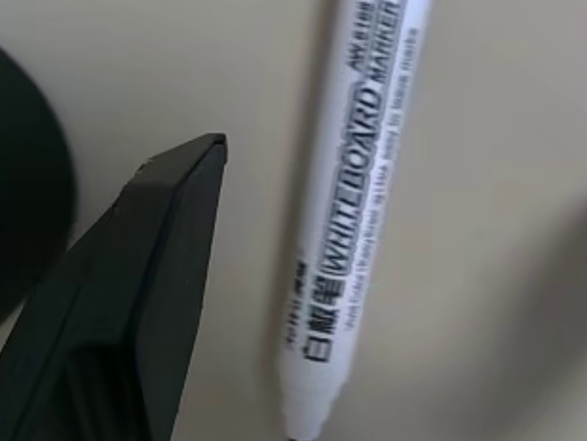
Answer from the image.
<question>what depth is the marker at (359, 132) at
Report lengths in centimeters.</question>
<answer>Approx. 12.1 centimetres</answer>
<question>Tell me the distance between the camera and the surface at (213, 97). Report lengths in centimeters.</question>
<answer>Approx. 13.5 centimetres</answer>
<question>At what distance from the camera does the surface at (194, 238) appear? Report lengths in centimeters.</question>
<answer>Approx. 11.1 centimetres</answer>
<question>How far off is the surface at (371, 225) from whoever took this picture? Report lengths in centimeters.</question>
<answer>Approx. 12.9 centimetres</answer>
